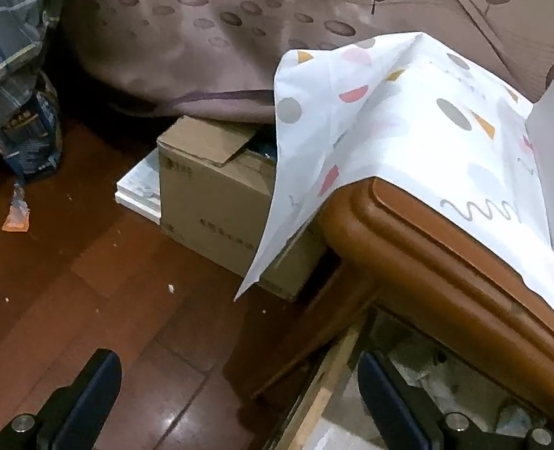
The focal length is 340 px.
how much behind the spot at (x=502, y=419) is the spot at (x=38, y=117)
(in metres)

Approximately 0.270 m

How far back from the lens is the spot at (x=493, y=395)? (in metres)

Approximately 0.320 m

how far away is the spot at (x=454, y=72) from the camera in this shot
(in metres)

Approximately 0.277 m

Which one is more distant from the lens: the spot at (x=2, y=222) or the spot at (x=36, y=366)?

The spot at (x=2, y=222)

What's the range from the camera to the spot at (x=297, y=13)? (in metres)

Approximately 0.418 m

